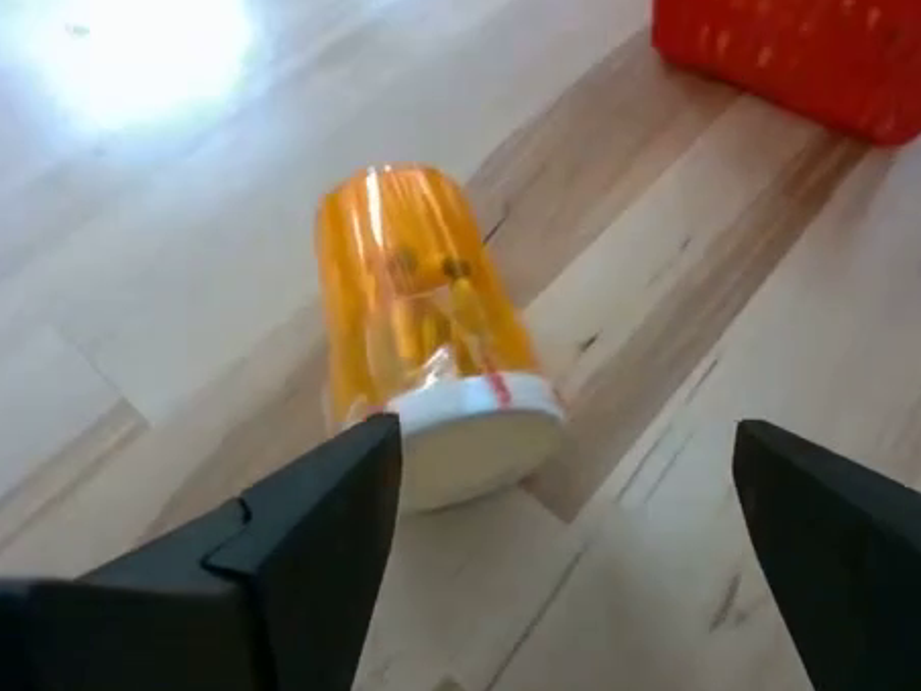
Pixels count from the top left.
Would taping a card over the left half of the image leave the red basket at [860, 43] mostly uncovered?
Yes.
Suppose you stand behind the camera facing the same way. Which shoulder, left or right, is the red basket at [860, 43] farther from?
Left.
